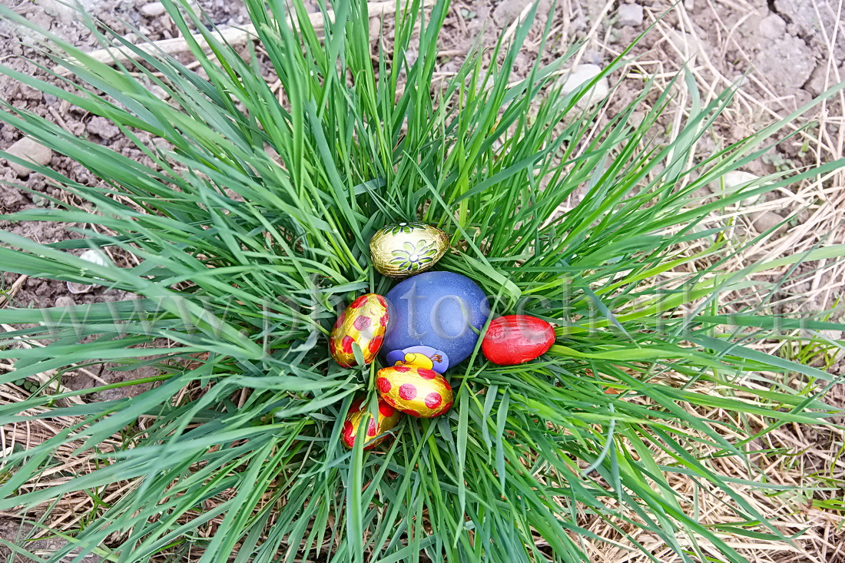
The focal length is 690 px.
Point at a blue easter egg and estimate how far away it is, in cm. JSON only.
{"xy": [436, 314], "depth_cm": 36.7}
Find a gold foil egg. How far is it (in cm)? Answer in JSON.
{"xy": [407, 249], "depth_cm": 36.6}
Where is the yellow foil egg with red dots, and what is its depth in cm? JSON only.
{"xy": [415, 391], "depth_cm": 34.8}
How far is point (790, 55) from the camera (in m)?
0.53
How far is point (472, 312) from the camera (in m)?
0.37
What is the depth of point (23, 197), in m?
0.47
